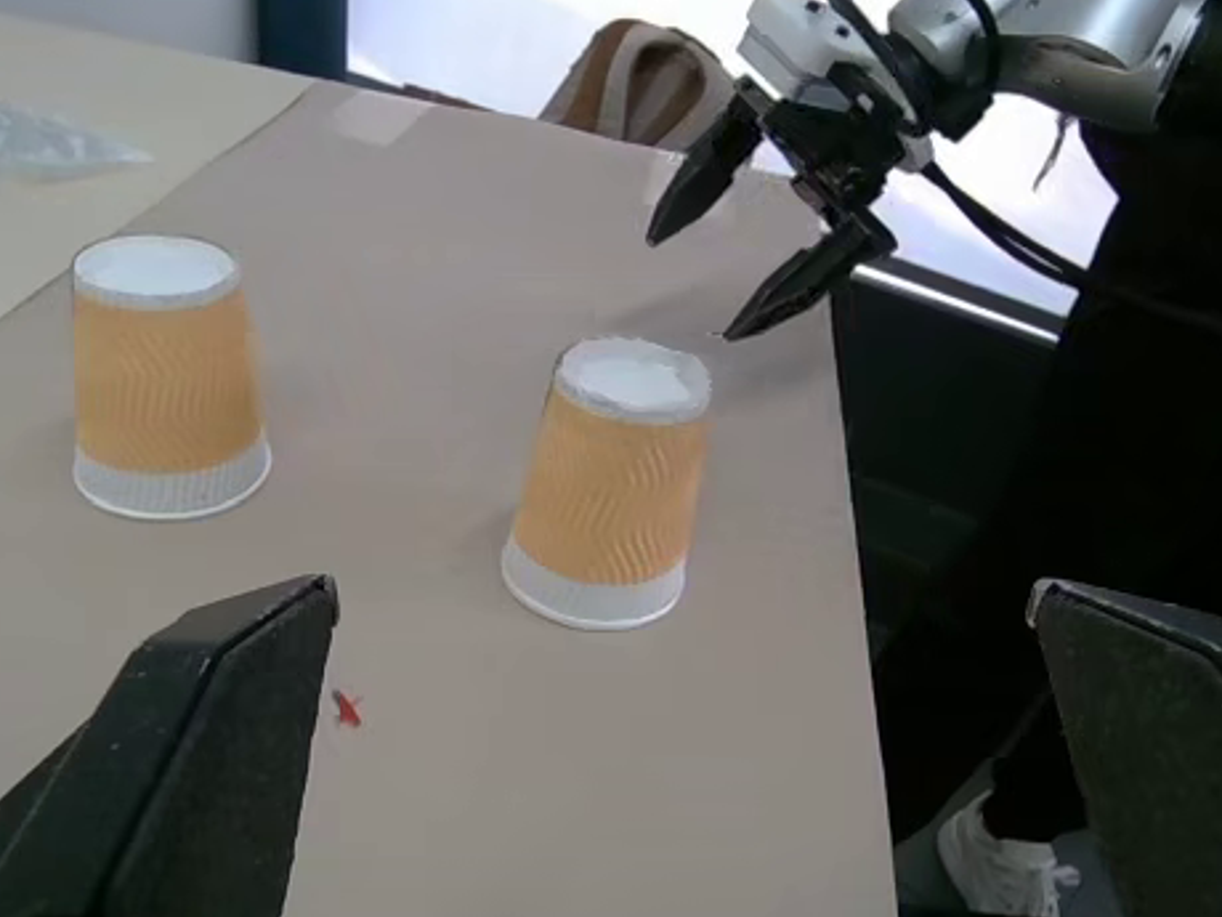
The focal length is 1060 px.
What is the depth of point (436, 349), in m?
0.500
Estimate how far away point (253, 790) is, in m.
0.079
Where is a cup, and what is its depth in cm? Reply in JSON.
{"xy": [174, 445], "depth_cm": 36.3}
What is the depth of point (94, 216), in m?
0.556
